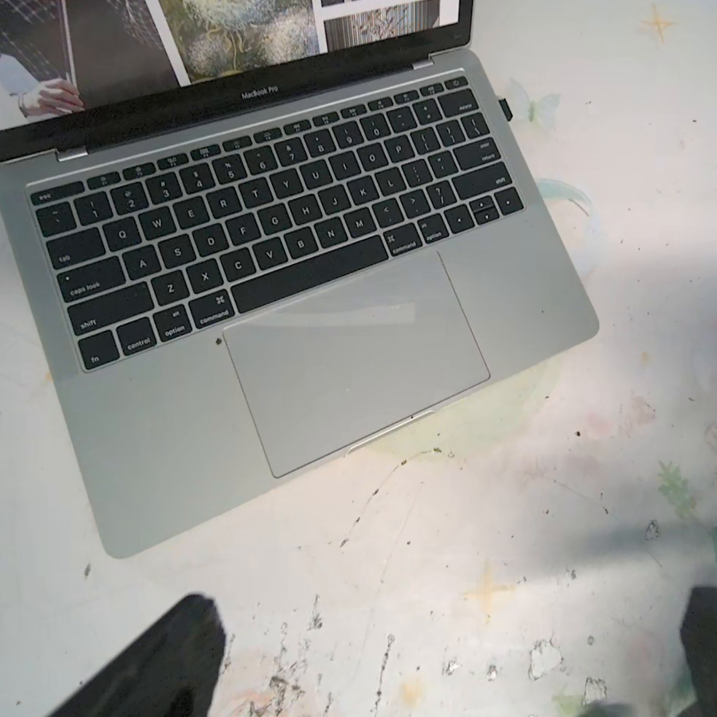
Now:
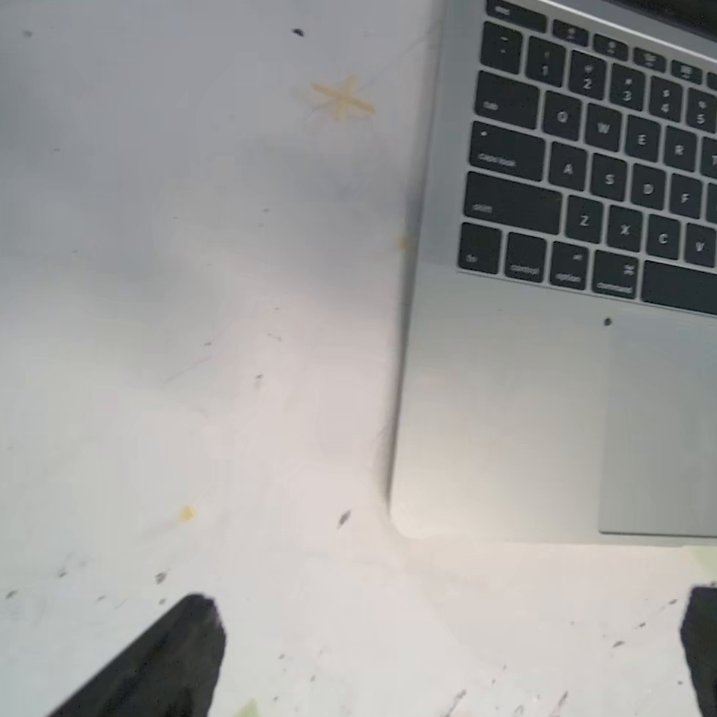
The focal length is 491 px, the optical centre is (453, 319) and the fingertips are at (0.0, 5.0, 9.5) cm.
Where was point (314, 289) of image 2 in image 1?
out of view
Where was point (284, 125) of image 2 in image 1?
out of view
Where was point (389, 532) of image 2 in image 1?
[121, 562]
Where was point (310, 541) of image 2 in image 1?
[68, 598]
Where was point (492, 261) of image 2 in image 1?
[111, 352]
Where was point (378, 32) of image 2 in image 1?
out of view
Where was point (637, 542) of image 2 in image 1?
[315, 467]
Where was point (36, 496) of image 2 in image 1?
out of view
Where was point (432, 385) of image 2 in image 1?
[100, 453]
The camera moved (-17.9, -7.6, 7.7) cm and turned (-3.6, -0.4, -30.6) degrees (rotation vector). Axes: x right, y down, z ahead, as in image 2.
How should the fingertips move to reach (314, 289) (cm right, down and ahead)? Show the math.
Match in image 1: out of view, so can't triangulate
Depth by eye ≈ 18.1 cm
Right of the camera = (x − centre x) × depth ÷ focal length = (314 − 453) × 18.1 ÷ 491 = -5.1 cm
Down from the camera = (y − centre y) × depth ÷ focal length = (289 − 319) × 18.1 ÷ 491 = -1.1 cm
Offset = (right, down, depth) − fingertips = (-5.1, -1.1, 18.1) − (0.0, 5.0, 9.5) = (-5.1, -6.1, 8.6) cm
Between the fingers? no
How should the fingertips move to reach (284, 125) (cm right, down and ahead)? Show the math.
Match in image 1: out of view, so can't triangulate
Depth by eye ≈ 18.0 cm
Right of the camera ≈ -6.2 cm
Down from the camera ≈ -6.7 cm
Offset = (right, down, depth) − fingertips = (-6.2, -6.7, 18.0) − (0.0, 5.0, 9.5) = (-6.2, -11.7, 8.5) cm
Between the fingers? no
